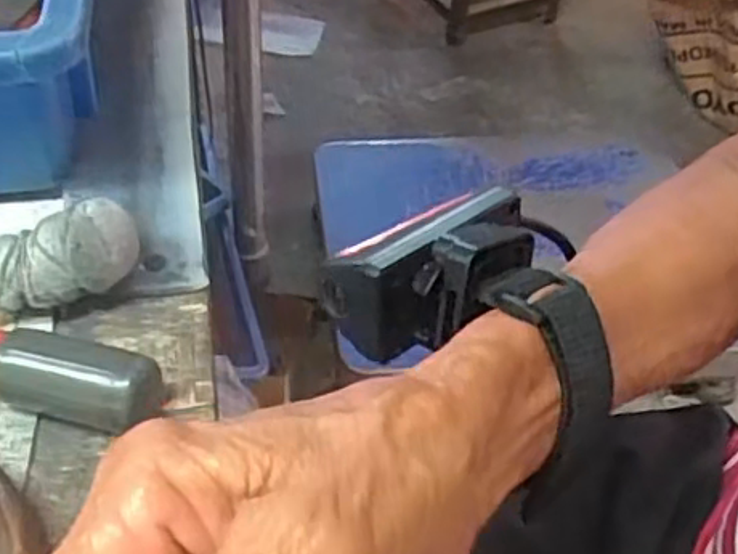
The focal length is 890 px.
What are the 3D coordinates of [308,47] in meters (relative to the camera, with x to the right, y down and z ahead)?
(-0.107, -0.410, 1.571)

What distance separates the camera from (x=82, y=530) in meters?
0.18

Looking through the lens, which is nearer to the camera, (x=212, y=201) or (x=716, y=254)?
(x=716, y=254)

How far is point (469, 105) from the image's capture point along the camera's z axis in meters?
1.52

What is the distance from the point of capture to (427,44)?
5.270 feet

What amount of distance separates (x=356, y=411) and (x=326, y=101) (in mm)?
1345

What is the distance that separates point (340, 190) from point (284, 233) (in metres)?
0.10

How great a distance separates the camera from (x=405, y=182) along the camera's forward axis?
1.23 m

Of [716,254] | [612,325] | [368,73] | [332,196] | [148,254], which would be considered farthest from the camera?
[368,73]

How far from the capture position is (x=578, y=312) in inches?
9.78

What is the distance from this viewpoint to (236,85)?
3.121 feet

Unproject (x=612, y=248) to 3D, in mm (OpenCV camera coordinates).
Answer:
(79, -10, 291)

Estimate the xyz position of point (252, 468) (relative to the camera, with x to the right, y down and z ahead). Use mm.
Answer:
(-23, 38, 182)

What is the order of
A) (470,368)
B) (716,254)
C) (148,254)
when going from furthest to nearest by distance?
(148,254) > (716,254) > (470,368)

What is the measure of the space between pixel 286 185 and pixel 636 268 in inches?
41.69

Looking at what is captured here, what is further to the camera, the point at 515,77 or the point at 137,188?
the point at 515,77

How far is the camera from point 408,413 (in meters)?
0.19

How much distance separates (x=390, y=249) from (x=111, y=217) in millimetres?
105

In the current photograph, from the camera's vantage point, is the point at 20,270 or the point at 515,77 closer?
the point at 20,270

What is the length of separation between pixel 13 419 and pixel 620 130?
1.34 meters

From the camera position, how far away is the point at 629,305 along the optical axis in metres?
0.27

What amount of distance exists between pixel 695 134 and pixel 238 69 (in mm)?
838

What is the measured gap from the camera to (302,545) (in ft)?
0.55
